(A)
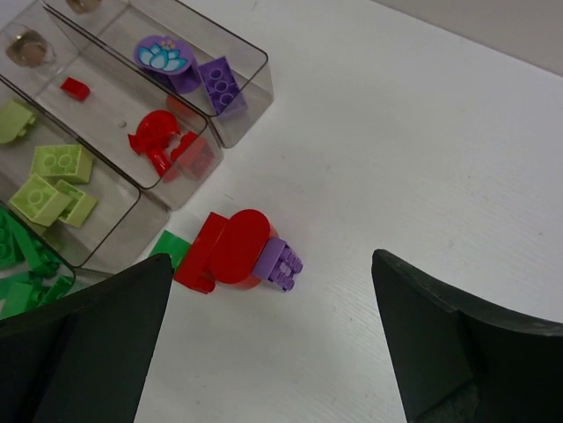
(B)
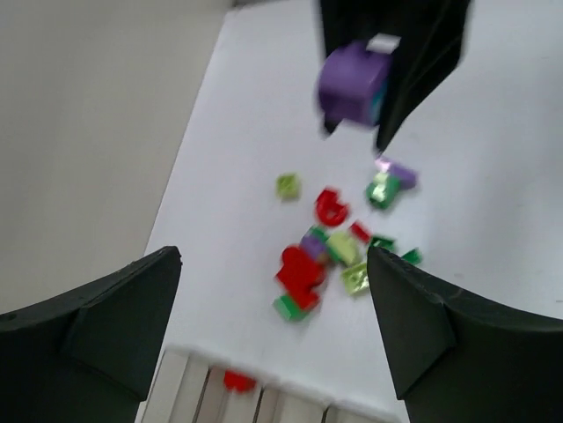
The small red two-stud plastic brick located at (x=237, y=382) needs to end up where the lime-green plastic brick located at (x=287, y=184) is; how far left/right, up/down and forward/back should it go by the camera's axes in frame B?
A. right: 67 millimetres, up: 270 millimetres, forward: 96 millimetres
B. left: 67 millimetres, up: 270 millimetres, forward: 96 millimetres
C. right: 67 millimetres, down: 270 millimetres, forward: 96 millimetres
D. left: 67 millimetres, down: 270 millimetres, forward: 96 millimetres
A
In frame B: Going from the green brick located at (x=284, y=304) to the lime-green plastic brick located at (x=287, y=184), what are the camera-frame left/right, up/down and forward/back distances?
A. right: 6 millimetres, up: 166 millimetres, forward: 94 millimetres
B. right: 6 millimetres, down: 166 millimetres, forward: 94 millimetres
A
